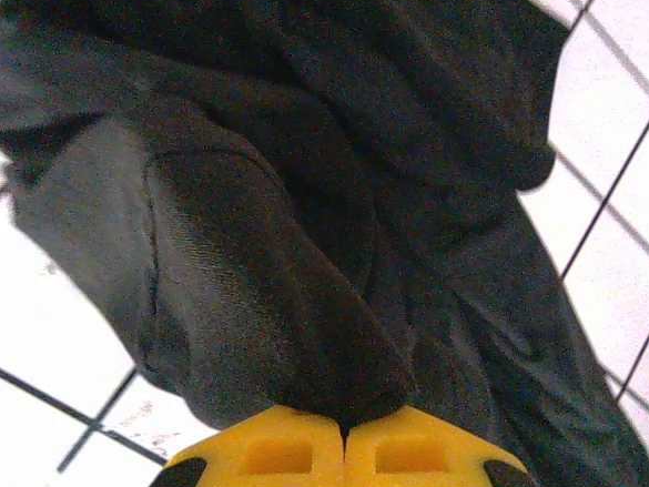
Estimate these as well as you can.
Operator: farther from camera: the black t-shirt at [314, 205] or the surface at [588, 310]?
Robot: surface at [588, 310]
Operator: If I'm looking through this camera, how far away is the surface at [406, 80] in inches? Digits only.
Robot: 9
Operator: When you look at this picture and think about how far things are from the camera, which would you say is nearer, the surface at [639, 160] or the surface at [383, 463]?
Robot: surface at [383, 463]
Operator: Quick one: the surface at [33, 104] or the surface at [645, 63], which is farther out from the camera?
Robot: surface at [645, 63]
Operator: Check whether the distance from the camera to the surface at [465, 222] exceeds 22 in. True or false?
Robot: False
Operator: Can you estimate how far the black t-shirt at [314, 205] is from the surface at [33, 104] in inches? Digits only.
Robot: 5
